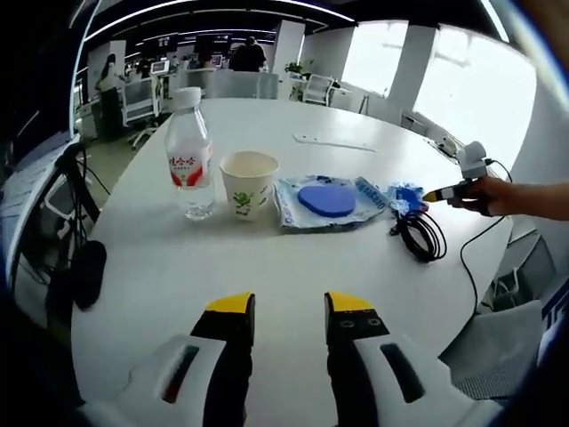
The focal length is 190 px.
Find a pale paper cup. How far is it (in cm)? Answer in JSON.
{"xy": [248, 184], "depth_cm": 21.3}
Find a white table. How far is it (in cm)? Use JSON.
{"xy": [160, 267], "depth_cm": 18.3}
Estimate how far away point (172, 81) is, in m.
3.233
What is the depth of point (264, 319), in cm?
17.0
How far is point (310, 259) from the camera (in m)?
0.236
